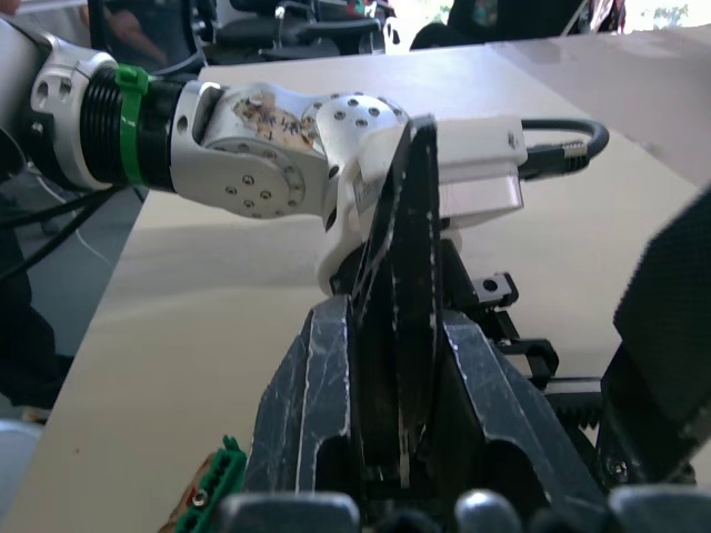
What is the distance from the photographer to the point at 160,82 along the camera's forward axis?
0.659 ft

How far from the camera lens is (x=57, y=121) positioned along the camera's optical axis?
191 millimetres

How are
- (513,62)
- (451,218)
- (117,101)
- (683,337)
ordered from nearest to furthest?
(683,337) → (451,218) → (117,101) → (513,62)

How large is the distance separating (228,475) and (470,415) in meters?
0.110

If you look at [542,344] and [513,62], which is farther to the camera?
[513,62]

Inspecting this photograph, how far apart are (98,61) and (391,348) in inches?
8.10

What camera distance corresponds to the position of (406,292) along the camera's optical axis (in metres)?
0.071

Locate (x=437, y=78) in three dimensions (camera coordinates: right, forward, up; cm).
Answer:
(9.4, 51.4, 21.7)

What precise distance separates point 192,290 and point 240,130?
0.101m

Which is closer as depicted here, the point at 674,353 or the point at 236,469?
the point at 674,353

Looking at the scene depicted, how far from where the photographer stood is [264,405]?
6.5cm

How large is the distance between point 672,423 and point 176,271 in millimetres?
255

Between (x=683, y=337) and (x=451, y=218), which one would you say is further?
(x=451, y=218)

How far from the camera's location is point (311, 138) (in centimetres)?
20.7

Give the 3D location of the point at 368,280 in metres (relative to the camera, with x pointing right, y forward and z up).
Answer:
(0.002, 0.078, -0.003)

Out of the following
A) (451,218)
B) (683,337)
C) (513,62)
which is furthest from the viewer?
(513,62)

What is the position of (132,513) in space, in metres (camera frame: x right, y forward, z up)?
(-0.082, 0.156, -0.092)

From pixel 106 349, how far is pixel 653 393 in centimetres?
23.2

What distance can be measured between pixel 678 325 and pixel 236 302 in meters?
0.212

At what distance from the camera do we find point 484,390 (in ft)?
0.210

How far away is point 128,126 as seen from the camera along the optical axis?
19.5 cm

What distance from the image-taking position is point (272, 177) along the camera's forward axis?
210 mm

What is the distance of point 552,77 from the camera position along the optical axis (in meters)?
0.502
